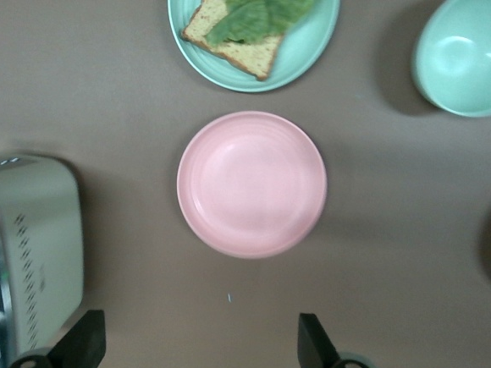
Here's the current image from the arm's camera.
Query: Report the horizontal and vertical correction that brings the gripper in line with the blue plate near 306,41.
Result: right 11.2 cm, then up 24.3 cm
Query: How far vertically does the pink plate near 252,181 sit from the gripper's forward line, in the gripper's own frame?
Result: up 7.1 cm
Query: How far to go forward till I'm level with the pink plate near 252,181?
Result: about 30.2 cm
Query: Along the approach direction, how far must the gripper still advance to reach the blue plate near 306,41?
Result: about 25.8 cm
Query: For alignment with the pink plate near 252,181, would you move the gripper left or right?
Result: right
